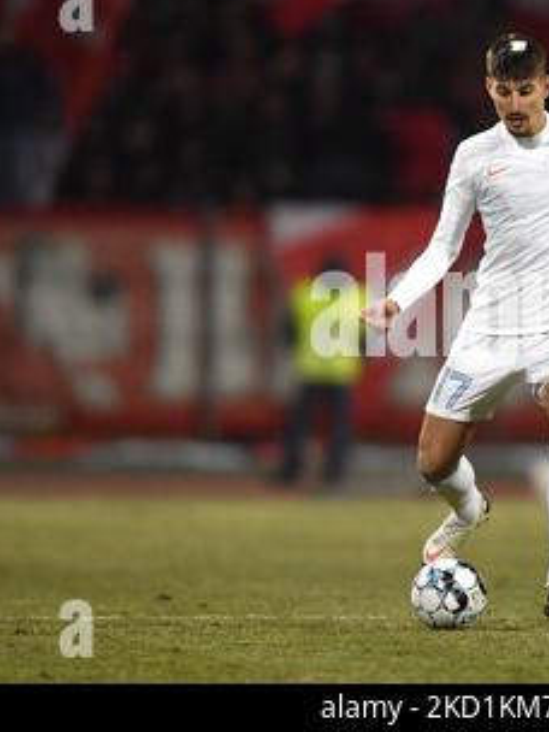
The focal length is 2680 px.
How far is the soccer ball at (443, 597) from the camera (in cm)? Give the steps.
Edges: (409, 594), (487, 594)
Real size ≈ 33.4 cm
Apparent size = 487 − 409 = 78 px
Distance from the camera = focal length × real size / apparent size = 2680 × 33.4 / 78 = 1147.6 cm
